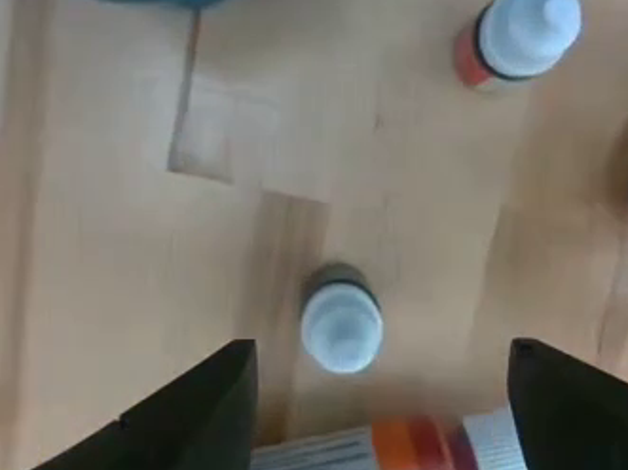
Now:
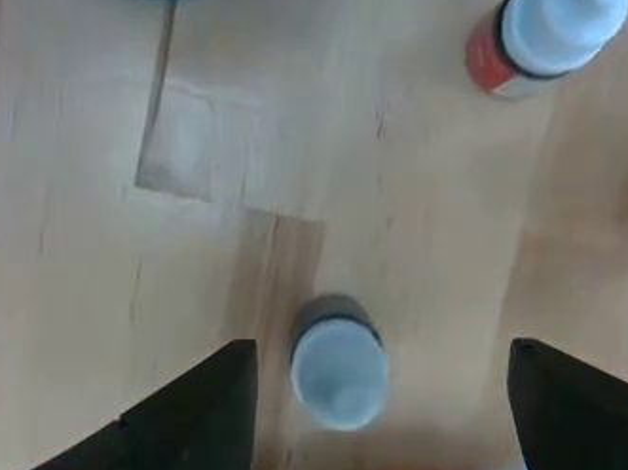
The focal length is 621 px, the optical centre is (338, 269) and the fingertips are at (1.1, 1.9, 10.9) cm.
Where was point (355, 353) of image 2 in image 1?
[354, 312]
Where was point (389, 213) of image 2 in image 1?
[386, 193]
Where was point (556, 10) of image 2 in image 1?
[519, 27]
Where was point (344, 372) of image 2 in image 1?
[345, 328]
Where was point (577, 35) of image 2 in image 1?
[538, 48]
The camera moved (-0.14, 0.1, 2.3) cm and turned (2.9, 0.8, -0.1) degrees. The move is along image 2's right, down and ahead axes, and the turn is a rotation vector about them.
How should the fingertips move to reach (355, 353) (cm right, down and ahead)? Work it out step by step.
Match in image 1: (354, 312)
Lens distortion: small
With the camera's turn undone = (354, 312) rotated by (-2.9, -0.8, 0.1) degrees = (345, 344)
Shift in x = 345 - 355 = -10 px
Pixels from centre = 345 - 338 = 7 px
Depth = (focal length * move right - pixels from centre * move ahead) / shift = (621 * (-0.14) - 7 * 2.3) / (-10) = (-86.94 - 16.1) / (-10) = -103.04 / (-10) = 10.3 cm
Right of the camera = (x - centre x) * depth / focal length = (355 - 338) * 10.3 / 621 = 0.3 cm
Down from the camera = (y - centre y) * depth / focal length = (353 - 269) * 10.3 / 621 = 1.4 cm
From the fingertips = (right, down, depth) - fingertips = (0.3, 1.4, 10.3) - (1.1, 1.9, 10.9) = (-0.8, -0.5, -0.6) cm
Would closing now pinch that exact spot? yes
